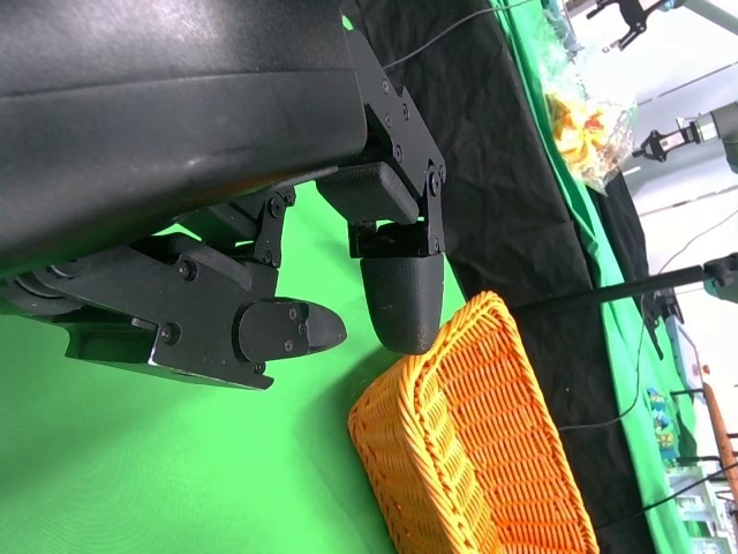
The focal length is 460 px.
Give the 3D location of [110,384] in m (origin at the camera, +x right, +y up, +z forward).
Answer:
(-0.128, -0.051, 0.215)

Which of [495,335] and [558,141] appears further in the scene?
[558,141]

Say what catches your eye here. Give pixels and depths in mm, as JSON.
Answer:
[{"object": "basket", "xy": [473, 451], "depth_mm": 427}]

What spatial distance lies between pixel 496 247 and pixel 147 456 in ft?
2.173

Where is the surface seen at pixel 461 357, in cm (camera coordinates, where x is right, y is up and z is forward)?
(7.9, -7.4, 42.0)

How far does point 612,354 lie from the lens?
2.460 feet

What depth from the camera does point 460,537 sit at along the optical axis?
10.20 inches

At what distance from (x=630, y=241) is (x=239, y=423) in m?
1.003

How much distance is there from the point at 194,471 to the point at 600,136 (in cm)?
74.8

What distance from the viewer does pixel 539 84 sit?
701 mm

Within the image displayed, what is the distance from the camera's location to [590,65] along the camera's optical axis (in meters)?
0.688

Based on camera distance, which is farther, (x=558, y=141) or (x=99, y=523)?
(x=558, y=141)

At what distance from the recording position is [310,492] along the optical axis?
290 millimetres

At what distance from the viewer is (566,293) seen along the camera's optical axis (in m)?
0.753

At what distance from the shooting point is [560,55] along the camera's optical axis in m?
0.699

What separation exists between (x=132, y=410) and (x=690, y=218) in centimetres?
177.6

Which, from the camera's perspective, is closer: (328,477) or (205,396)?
(205,396)

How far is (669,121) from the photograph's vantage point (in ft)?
3.743
